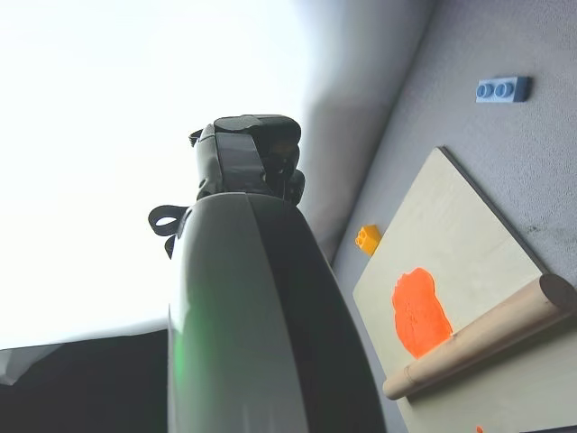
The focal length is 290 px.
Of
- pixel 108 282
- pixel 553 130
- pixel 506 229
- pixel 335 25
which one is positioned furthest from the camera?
pixel 108 282

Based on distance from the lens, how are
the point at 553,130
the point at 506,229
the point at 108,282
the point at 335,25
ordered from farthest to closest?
the point at 108,282
the point at 335,25
the point at 506,229
the point at 553,130

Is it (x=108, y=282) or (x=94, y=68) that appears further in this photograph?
(x=108, y=282)

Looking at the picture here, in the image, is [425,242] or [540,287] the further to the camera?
[425,242]

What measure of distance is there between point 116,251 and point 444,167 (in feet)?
1.429

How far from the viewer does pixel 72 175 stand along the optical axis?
0.308 m

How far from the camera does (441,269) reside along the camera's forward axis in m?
0.295

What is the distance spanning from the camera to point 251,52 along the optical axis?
0.273 m

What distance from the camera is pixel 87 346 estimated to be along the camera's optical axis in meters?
0.504

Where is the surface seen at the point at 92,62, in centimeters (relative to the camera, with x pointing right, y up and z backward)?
(-18.5, 15.8, -24.3)

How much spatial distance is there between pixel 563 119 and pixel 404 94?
0.603 ft

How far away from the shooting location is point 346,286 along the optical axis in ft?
1.708

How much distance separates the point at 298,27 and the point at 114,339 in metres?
0.582

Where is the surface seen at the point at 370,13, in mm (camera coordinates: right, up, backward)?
(70, 224, -273)

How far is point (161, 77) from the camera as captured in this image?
267mm

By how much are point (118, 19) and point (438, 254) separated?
36.6cm

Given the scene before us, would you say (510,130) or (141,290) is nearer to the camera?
(510,130)

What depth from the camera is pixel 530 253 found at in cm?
20.8

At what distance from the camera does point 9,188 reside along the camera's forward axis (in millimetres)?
295

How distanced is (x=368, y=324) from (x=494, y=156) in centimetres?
30.5

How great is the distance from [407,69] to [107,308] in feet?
1.905

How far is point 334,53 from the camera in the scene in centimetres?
29.3

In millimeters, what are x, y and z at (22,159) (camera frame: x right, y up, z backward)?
(-286, 84, -279)
